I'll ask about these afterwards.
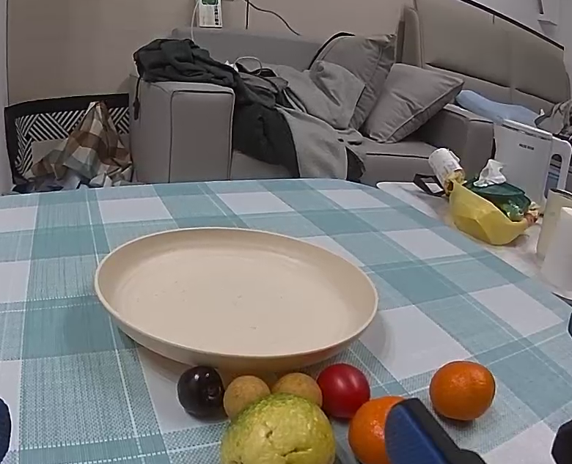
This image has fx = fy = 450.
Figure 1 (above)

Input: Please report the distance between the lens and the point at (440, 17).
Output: The point at (440, 17) is at a depth of 10 feet.
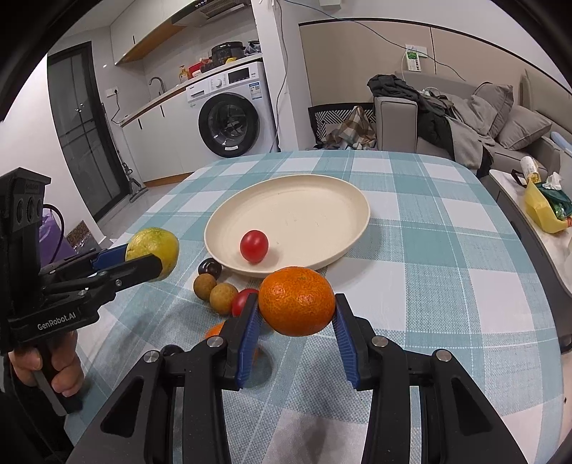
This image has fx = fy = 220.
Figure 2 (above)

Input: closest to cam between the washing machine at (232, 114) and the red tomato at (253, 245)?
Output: Looking at the washing machine at (232, 114) and the red tomato at (253, 245), the camera sits closer to the red tomato.
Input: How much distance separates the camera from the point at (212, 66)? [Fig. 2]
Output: The range from the camera to the point at (212, 66) is 5 feet.
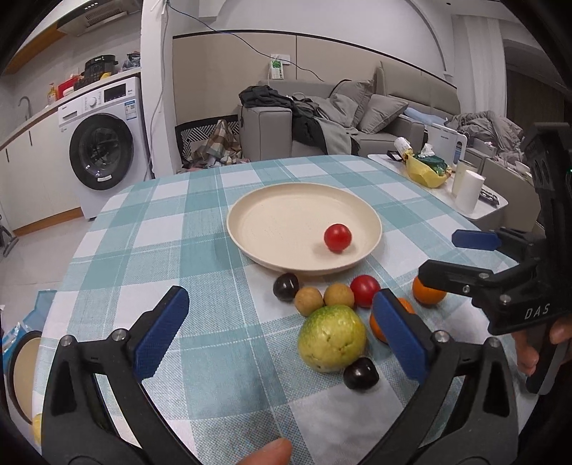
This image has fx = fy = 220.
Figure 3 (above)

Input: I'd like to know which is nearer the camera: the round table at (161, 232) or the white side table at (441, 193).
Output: Comparing the round table at (161, 232) and the white side table at (441, 193), the smaller distance from the camera belongs to the round table.
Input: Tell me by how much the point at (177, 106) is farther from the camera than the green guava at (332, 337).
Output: The point at (177, 106) sits deeper in the scene than the green guava at (332, 337), by 7 feet.
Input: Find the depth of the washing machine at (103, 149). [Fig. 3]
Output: The washing machine at (103, 149) appears at a camera distance of 4 feet.
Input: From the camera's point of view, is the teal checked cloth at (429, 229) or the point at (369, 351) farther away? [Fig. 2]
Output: Between the point at (369, 351) and the teal checked cloth at (429, 229), the object deeper in the scene is the teal checked cloth at (429, 229).
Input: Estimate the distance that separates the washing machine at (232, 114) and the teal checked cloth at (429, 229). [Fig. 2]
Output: In the real scene, the washing machine at (232, 114) and the teal checked cloth at (429, 229) are separated by 7 feet, point to point.
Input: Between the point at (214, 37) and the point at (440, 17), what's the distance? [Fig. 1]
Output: The vector from the point at (214, 37) to the point at (440, 17) has a length of 6 feet.
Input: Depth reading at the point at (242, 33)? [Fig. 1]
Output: The camera is separated from the point at (242, 33) by 9 feet.
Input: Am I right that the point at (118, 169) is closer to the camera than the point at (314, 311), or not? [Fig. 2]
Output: No
